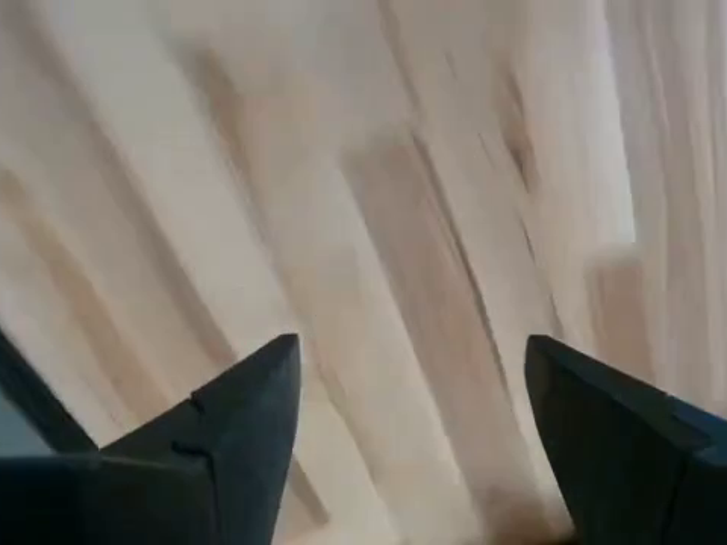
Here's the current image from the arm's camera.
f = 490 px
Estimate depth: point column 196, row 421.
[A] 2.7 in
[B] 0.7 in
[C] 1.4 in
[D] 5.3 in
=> A
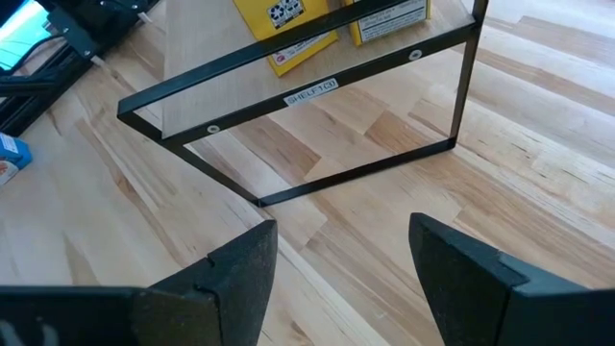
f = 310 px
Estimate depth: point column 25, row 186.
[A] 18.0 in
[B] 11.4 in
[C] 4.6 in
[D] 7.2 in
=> A
